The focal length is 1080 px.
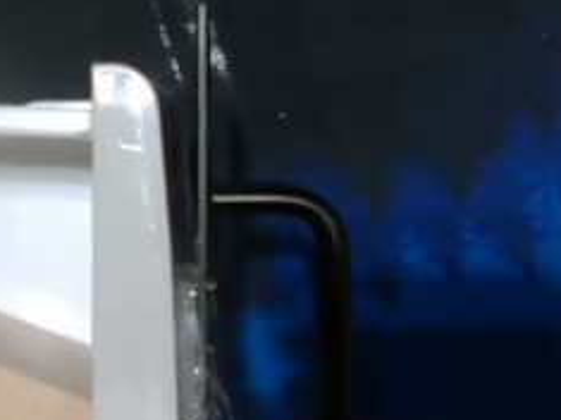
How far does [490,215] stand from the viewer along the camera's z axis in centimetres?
38.2

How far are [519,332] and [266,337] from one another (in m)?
0.087

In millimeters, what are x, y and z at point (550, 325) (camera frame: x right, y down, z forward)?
(92, 40, 385)

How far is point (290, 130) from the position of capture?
0.376m

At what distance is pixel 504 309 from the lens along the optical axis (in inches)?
15.11

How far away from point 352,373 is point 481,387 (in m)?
0.045

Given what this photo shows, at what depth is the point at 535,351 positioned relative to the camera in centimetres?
38.5

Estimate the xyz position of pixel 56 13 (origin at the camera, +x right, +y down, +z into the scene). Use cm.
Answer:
(-7.8, -6.9, 36.8)

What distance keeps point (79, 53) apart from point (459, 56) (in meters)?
0.131

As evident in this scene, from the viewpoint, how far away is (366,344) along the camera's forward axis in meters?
0.381

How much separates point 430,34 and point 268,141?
2.61 inches

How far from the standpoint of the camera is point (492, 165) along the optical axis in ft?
1.251

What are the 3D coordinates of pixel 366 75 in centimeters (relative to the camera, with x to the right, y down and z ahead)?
(2.9, -4.6, 37.7)

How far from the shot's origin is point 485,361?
384 mm

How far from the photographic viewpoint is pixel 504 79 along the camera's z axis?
38.0cm

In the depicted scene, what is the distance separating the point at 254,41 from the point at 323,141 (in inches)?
1.66

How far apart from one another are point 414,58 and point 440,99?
17 millimetres

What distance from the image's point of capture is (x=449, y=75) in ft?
1.243
